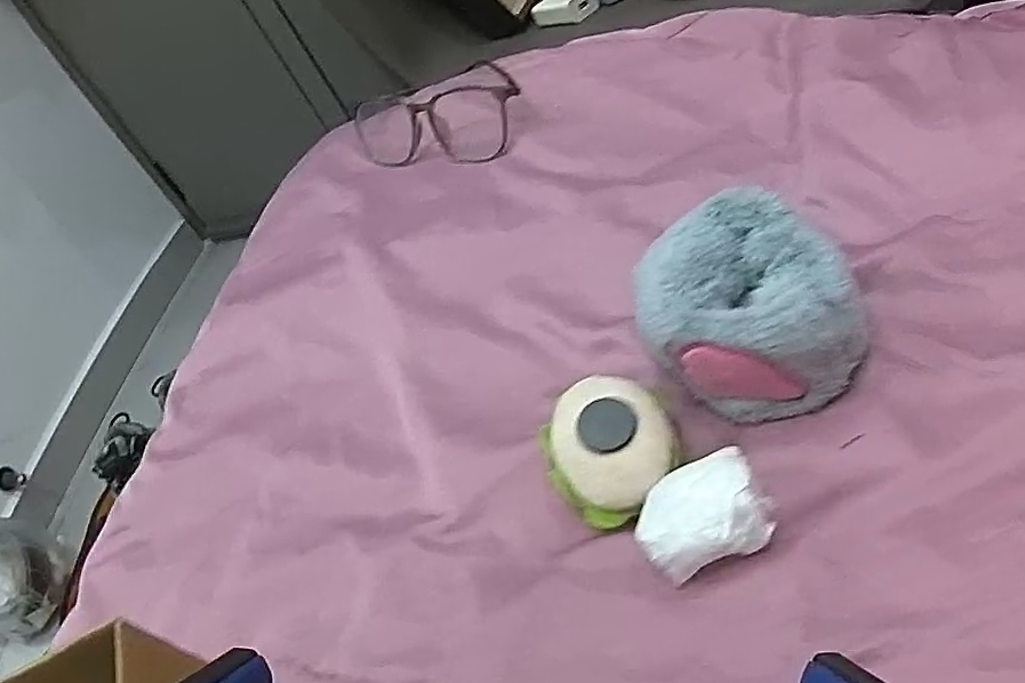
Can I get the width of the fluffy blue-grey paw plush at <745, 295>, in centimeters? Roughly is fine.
Approximately 9 centimeters.

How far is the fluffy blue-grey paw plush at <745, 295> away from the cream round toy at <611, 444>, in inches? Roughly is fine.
That's roughly 3 inches.

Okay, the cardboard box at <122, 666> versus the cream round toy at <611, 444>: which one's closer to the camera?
The cardboard box, by the look of it.

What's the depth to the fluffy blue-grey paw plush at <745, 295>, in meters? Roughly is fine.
The depth is 0.32 meters.

